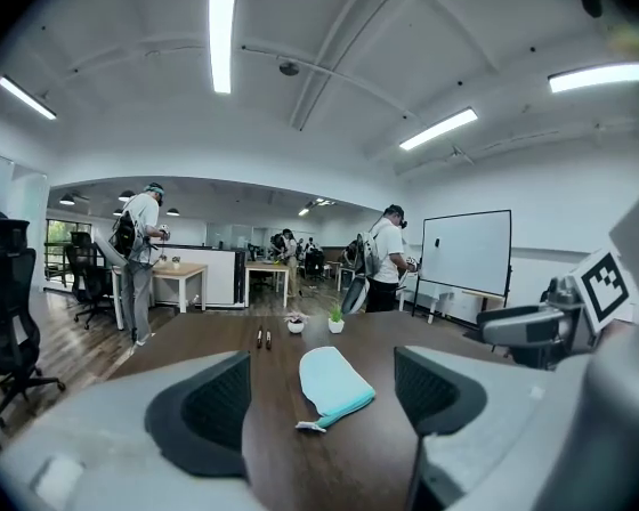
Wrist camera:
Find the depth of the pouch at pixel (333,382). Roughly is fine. Close to 34 centimetres.
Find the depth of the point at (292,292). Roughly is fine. Close to 368 centimetres.
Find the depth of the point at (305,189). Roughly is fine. Close to 294 centimetres.
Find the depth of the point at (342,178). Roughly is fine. Close to 318 centimetres.
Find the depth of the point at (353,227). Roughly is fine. Close to 541 centimetres.
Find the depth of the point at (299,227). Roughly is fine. Close to 521 centimetres.
